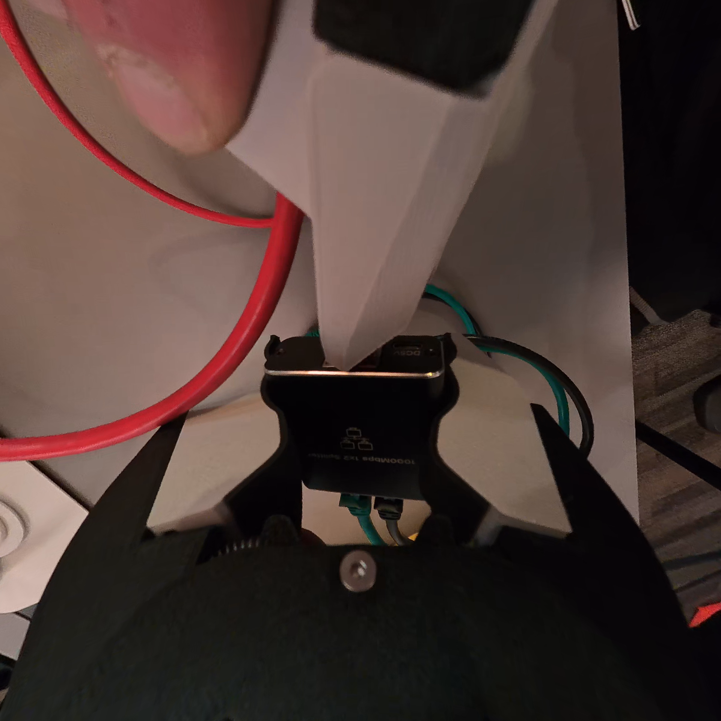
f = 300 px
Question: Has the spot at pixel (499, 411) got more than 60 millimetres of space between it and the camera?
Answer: Yes.

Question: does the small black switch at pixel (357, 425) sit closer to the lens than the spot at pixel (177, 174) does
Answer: Yes.

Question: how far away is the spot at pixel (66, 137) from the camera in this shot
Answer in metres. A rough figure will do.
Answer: The z-distance from the camera to the spot at pixel (66, 137) is 0.18 metres.

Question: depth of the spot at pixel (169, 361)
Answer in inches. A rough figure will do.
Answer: From the viewpoint of this photo, the spot at pixel (169, 361) is 9 inches away.

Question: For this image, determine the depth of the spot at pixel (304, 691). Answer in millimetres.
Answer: The distance between the lens and the spot at pixel (304, 691) is 38 millimetres.

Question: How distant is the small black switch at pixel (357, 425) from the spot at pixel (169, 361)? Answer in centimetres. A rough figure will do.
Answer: Straight-line distance, the spot at pixel (169, 361) to the small black switch at pixel (357, 425): 21 centimetres.

